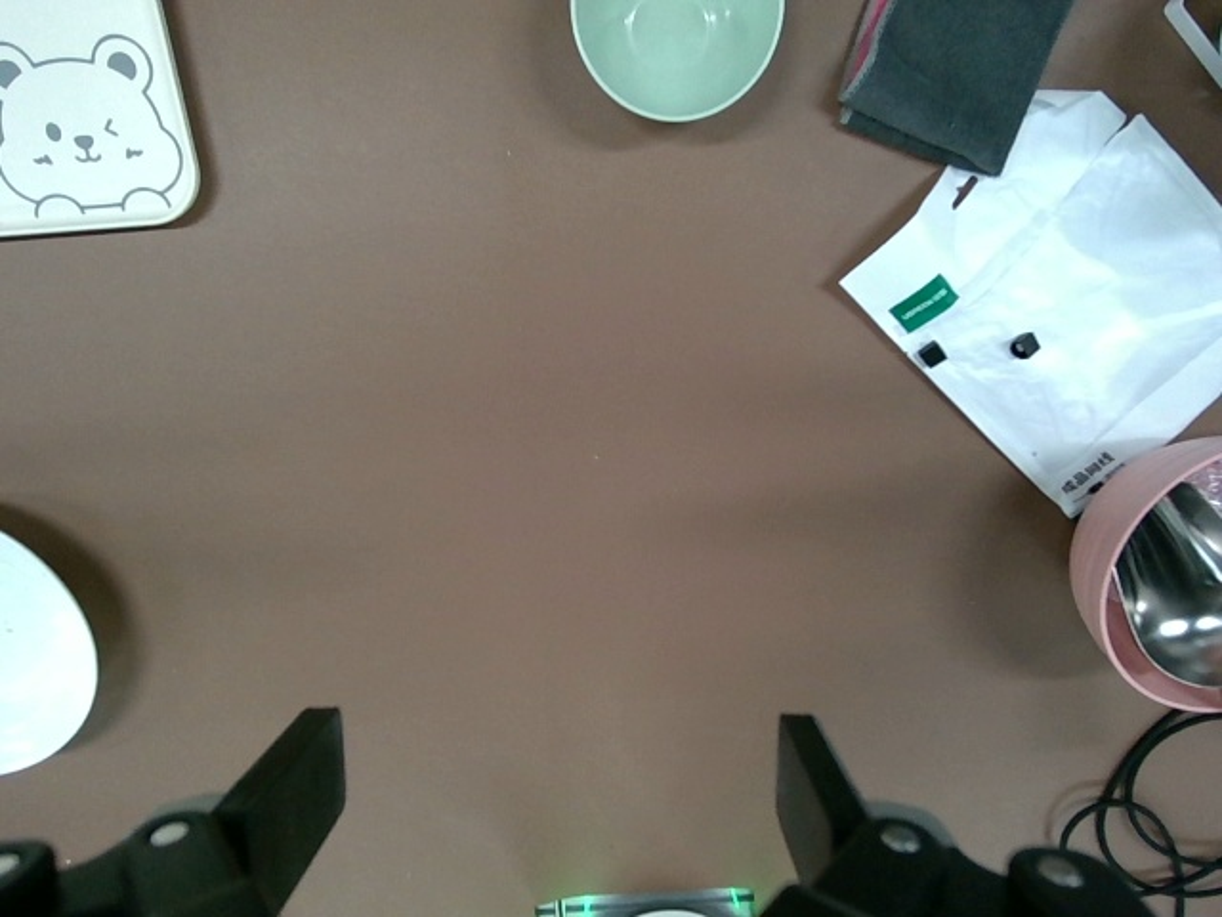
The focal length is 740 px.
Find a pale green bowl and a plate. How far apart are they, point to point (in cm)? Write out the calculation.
Pale green bowl: at (673, 58), depth ~ 45.7 cm
Plate: at (48, 654), depth ~ 55.8 cm
Offset in the image plane ~ 61.4 cm
Depth offset = 55.8 - 45.7 = 10.1 cm
Distance = sqrt(offset in the image plane**2 + depth offset**2) = sqrt(61.4**2 + 10.1**2) = 62.2 cm
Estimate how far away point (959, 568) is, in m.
0.576
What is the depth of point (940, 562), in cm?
57.4
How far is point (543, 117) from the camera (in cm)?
47.1
